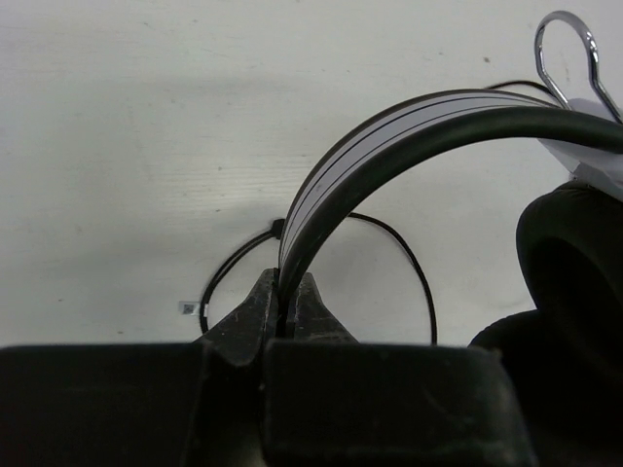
The distance from the camera to the small sticker @ 188,307 is 301 mm.
The small sticker @ 188,307 and the spot at 63,293 sit about 89 mm from each other.
The depth at the spot at 601,179 is 108 mm.
